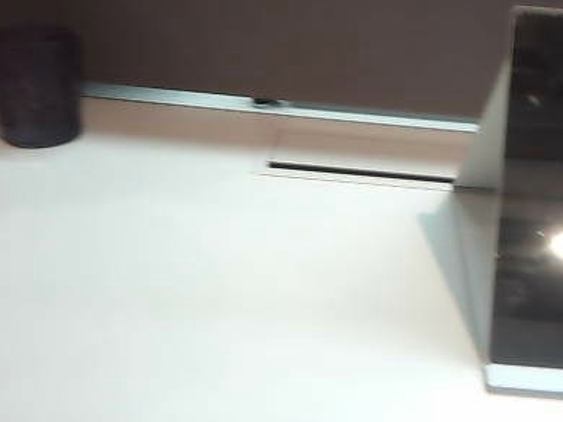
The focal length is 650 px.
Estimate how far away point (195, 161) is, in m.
0.61
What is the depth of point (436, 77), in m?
0.70
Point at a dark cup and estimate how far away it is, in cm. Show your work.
Pixel: (35, 87)
Endpoints: (29, 24), (43, 147)
Apparent span = sqrt((43 - 29)**2 + (147 - 24)**2) = 124 px
Physical span ~ 11.1 cm
Depth = focal length * physical span / apparent span = 650 * 11.1 / 124 = 58.2 cm
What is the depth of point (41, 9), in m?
0.66
